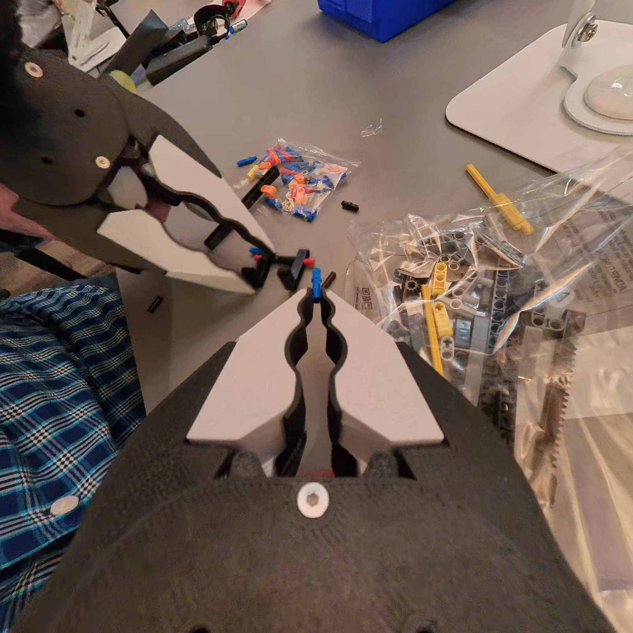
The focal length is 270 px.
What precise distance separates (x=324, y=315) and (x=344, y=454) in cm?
8.7

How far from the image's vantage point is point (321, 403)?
170 millimetres

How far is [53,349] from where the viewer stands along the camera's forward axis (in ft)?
0.659

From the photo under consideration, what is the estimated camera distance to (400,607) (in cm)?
3.8

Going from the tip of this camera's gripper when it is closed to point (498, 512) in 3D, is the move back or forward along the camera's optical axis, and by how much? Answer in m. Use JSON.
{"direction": "back", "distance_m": 0.101}

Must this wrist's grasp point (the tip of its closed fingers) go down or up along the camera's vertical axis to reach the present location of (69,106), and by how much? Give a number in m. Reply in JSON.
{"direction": "up", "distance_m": 0.092}

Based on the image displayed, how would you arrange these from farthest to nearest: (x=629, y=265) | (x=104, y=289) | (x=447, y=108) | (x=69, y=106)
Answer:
(x=104, y=289) > (x=447, y=108) > (x=629, y=265) > (x=69, y=106)

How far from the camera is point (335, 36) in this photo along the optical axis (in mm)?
371

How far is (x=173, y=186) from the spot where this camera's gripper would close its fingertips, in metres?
0.114

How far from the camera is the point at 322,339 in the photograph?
18.9 centimetres

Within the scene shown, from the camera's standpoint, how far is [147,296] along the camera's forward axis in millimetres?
252

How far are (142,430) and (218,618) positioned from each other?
1.69 inches

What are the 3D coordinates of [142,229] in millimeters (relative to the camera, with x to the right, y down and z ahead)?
(-105, -53, 160)

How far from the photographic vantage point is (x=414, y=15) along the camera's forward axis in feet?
1.043

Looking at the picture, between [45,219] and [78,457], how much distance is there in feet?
0.429

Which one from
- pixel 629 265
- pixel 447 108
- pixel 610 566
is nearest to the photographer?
pixel 610 566

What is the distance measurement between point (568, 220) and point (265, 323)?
212 mm

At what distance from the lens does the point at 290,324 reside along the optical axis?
103 mm

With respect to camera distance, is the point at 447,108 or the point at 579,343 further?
the point at 447,108

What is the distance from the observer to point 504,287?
6.40 inches

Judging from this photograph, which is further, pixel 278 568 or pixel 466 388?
pixel 466 388

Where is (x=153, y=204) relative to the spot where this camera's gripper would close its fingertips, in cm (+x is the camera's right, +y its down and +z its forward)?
(-11.5, -6.3, 3.4)

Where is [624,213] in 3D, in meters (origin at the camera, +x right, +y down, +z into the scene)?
(0.196, -0.066, 0.169)

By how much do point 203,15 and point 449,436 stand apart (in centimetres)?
82.8

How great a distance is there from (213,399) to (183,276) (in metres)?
0.131

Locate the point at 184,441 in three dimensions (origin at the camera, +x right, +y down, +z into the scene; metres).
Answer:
(-0.031, 0.030, 0.063)

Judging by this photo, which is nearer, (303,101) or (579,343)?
(579,343)
